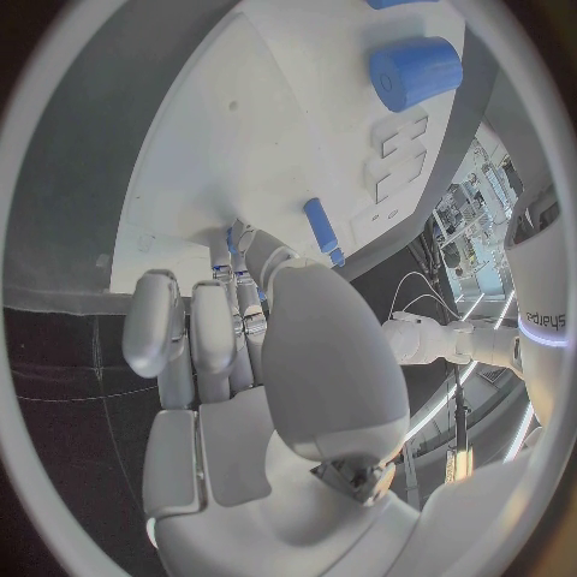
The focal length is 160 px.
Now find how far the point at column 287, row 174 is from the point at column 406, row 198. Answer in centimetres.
23.9 cm.
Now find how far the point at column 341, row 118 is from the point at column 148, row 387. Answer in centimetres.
87.0 cm.
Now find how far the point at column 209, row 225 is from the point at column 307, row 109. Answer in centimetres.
10.3 cm.
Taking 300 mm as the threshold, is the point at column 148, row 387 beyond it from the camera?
Yes.
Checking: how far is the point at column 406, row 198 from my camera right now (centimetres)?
21.6 cm.
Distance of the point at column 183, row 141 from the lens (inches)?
2.6 in.
